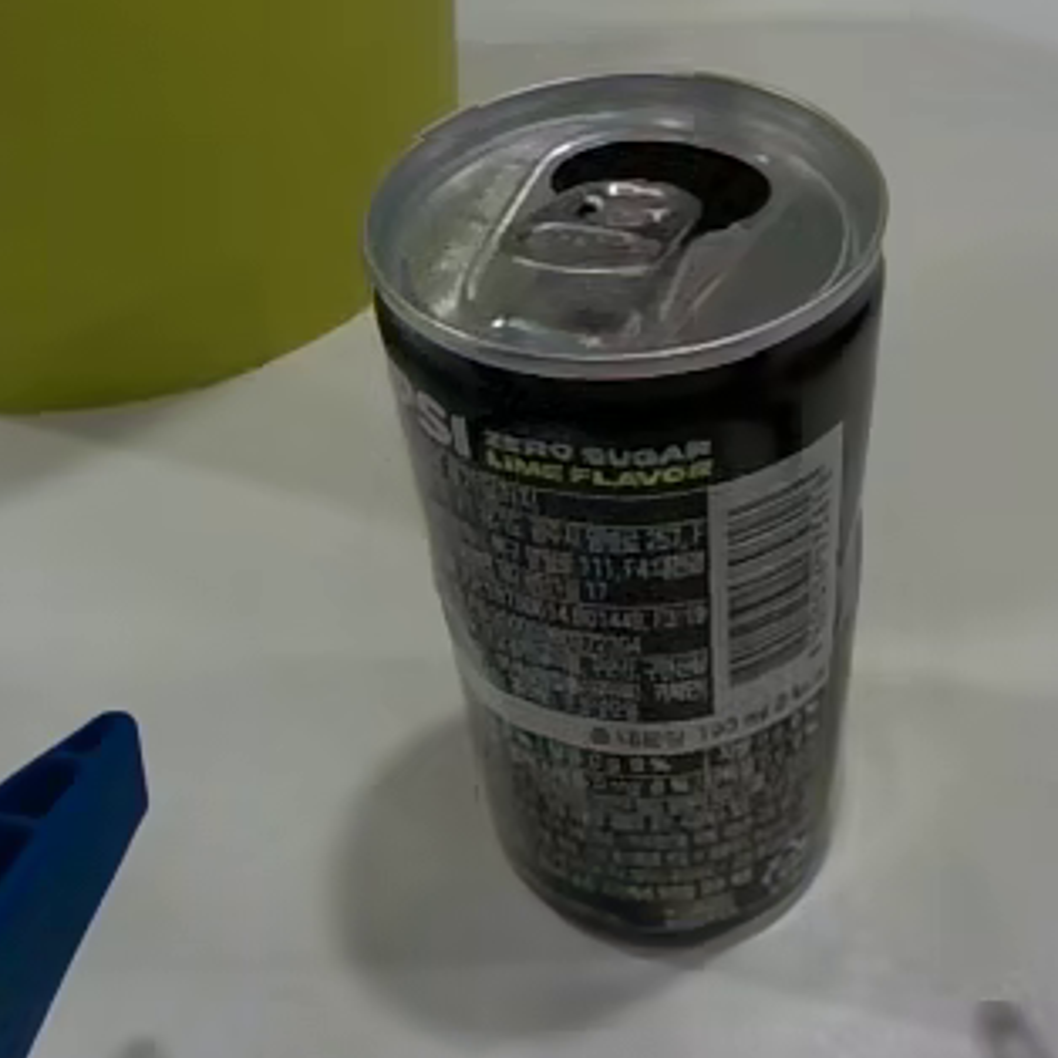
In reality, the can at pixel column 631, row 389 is 4.6 cm wide.
